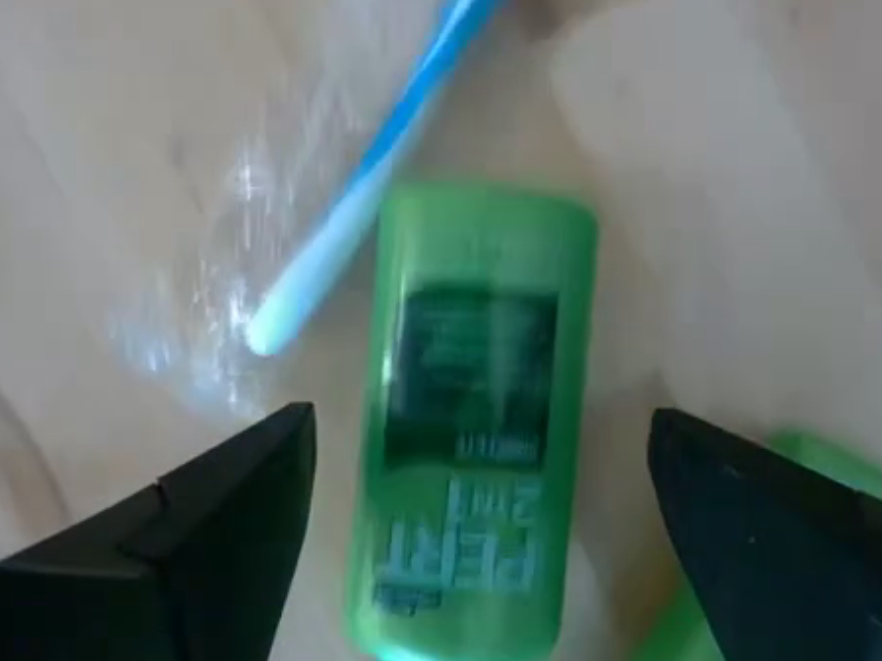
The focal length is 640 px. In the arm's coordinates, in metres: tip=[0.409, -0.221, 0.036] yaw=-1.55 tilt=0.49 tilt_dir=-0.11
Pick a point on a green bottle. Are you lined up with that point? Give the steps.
Green bottle: pixel (471, 449)
Going straight down, the gripper lands at: (486, 448)
Offset right in the image ≈ -0.005 m
Offset up in the image ≈ 0.001 m
Image right, in the arm's axes = (cos(yaw), sin(yaw)) = (cos(-1.55), sin(-1.55)) = (0.021, -1.000)
Image up, in the arm's axes = (-sin(yaw), cos(yaw)) = (1.000, 0.021)
Move = offset right · image right + offset up · image up = -0.005 · (0.021, -1.000) + 0.001 · (1.000, 0.021) = (0.001, 0.005) m
New position = tip + move = (0.409, -0.221) + (0.001, 0.005) = (0.410, -0.216) m
Length of the move = √(0.001² + 0.005²) = 0.005 m
Lined up (within 0.02 m)? 0.005 < 0.02, so yes
